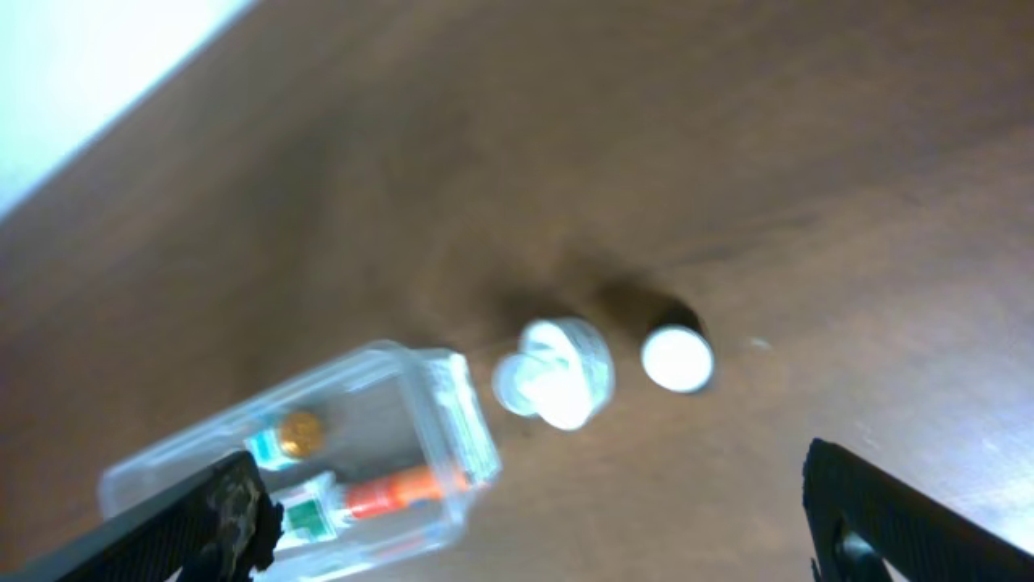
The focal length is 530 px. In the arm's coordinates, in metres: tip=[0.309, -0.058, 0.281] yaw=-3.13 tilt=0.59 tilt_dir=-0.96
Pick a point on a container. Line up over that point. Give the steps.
Container: pixel (390, 396)
Spot straight below the gripper: (659, 359)
Gap right in the picture ≈ -0.220 m
Gap up in the picture ≈ -0.040 m
Picture right, in the arm's axes = (cos(yaw), sin(yaw)) = (cos(-3.13), sin(-3.13)) = (-1.000, -0.012)
Picture up, in the arm's axes = (-sin(yaw), cos(yaw)) = (0.012, -1.000)
Move = gap right × picture right + gap up × picture up = -0.220 × (-1.000, -0.012) + (-0.040) × (0.012, -1.000) = (0.220, 0.043) m
Goal = tip + move = (0.309, -0.058) + (0.220, 0.043) = (0.529, -0.015) m
Distance to move = √(0.220² + 0.043²) = 0.224 m
Lined up already (within 0.02 m)? 0.224 ≥ 0.02, so no
